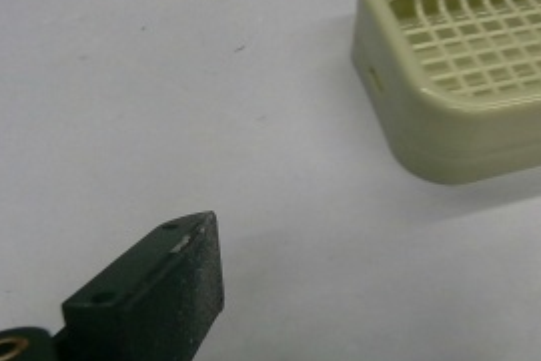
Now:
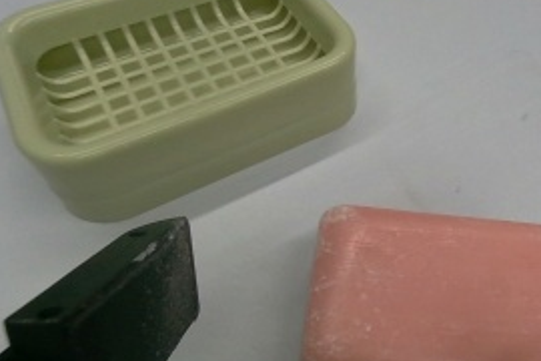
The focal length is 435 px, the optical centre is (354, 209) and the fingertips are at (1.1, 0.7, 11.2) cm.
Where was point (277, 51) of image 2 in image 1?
out of view
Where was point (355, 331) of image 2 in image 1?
out of view
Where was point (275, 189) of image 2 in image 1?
out of view
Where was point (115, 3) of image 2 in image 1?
out of view
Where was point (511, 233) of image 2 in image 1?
out of view
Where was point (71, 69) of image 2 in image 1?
[408, 21]
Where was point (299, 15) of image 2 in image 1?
out of view
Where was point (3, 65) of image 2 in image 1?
[376, 1]
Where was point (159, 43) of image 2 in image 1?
[491, 10]
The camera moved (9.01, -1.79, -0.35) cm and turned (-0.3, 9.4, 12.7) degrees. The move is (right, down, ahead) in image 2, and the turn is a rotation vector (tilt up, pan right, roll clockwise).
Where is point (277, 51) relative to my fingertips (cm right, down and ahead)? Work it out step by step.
In image 1: out of view, so can't triangulate
Estimated depth ~ 18.9 cm
Right of the camera = (x - centre x) * depth / focal length = (277 - 354) * 18.9 / 435 = -3.3 cm
Down from the camera = (y - centre y) * depth / focal length = (51 - 209) * 18.9 / 435 = -6.9 cm
Offset = (right, down, depth) - fingertips = (-3.3, -6.9, 18.9) - (1.1, 0.7, 11.2) = (-4.4, -7.6, 7.7) cm
If I closed now, would that point be between the fingertips? no
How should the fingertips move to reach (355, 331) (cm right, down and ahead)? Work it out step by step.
In image 1: out of view, so can't triangulate
Estimated depth ~ 11.0 cm
Right of the camera = (x - centre x) * depth / focal length = (355 - 354) * 11.0 / 435 = 0.0 cm
Down from the camera = (y - centre y) * depth / focal length = (331 - 209) * 11.0 / 435 = 3.1 cm
Offset = (right, down, depth) - fingertips = (0.0, 3.1, 11.0) - (1.1, 0.7, 11.2) = (-1.1, 2.4, -0.2) cm
If I closed now, would that point be between the fingertips? no
